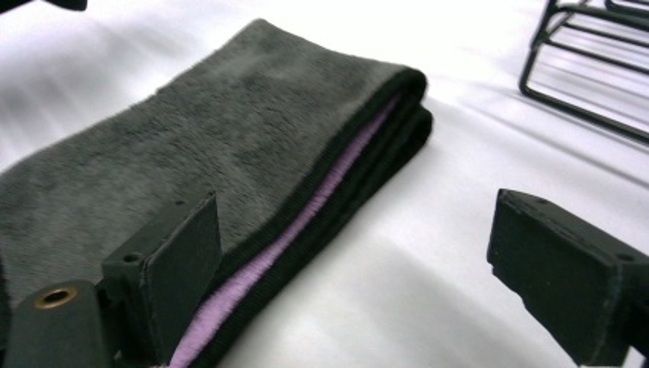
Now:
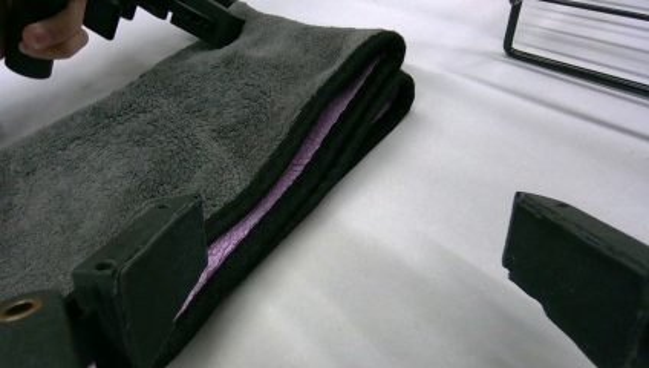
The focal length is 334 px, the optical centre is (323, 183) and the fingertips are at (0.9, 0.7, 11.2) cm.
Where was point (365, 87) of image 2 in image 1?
[387, 122]
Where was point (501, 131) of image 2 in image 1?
[514, 170]
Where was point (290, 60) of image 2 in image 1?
[310, 86]
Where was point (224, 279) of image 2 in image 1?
[247, 309]
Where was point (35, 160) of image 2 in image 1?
[56, 174]
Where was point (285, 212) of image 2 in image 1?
[307, 242]
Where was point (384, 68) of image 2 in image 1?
[406, 104]
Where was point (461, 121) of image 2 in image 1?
[476, 158]
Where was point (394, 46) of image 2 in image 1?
[416, 84]
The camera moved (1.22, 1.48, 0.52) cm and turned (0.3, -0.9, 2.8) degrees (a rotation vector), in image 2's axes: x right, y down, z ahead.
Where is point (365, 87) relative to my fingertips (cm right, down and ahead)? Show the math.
In image 1: (387, 122)
Lens distortion: small
Without the rotation = (387, 122) rotated by (-0.3, 0.9, -2.8) degrees = (389, 120)
Shift in y = 120 − 87 = 33 px
Pixels from centre = 120 − 183 = -63 px
Depth = (focal length × move down − pixels from centre × move ahead) / shift = (334 × 1.48 − (-63) × 0.52) / 33 = (494.32 − (-32.76)) / 33 = 527.08 / 33 = 16.0 cm
Right of the camera = (x − centre x) × depth / focal length = (365 − 323) × 16.0 / 334 = 2.0 cm
Down from the camera = (y − centre y) × depth / focal length = (87 − 183) × 16.0 / 334 = -4.6 cm
From the fingertips = (right, down, depth) − fingertips = (2.0, -4.6, 16.0) − (0.9, 0.7, 11.2) = (1.1, -5.3, 4.8) cm
Between the fingers? no
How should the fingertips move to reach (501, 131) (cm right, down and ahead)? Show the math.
In image 1: (514, 170)
Lens distortion: small
Without the rotation = (514, 170) rotated by (-0.3, 0.9, -2.8) degrees = (520, 162)
Shift in y = 162 − 131 = 31 px
Pixels from centre = 162 − 183 = -21 px
Depth = (focal length × move down − pixels from centre × move ahead) / shift = (334 × 1.48 − (-21) × 0.52) / 31 = (494.32 − (-10.92)) / 31 = 505.24 / 31 = 16.3 cm
Right of the camera = (x − centre x) × depth / focal length = (501 − 323) × 16.3 / 334 = 8.7 cm
Down from the camera = (y − centre y) × depth / focal length = (131 − 183) × 16.3 / 334 = -2.5 cm
From the fingertips = (right, down, depth) − fingertips = (8.7, -2.5, 16.3) − (0.9, 0.7, 11.2) = (7.8, -3.2, 5.1) cm
Between the fingers? no
